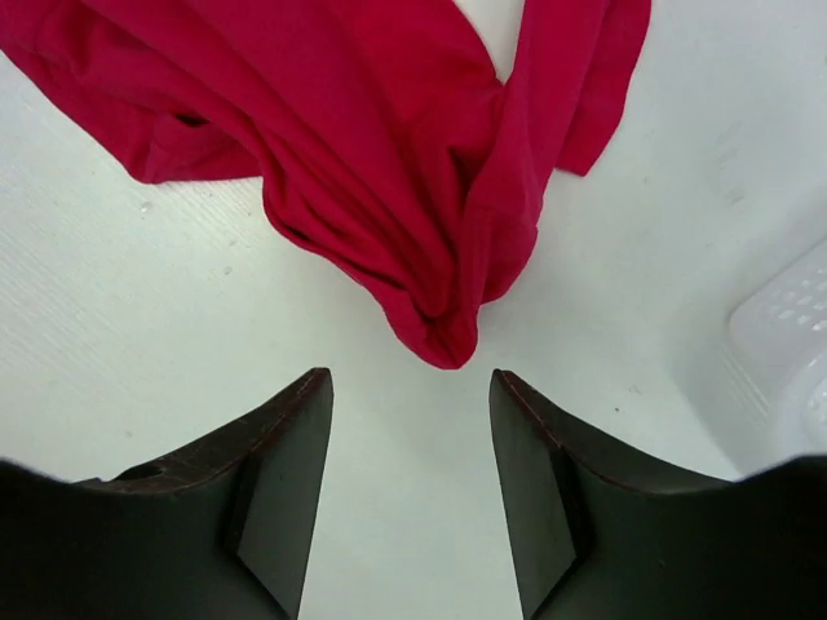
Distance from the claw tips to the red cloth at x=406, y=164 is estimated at 12.7 centimetres.
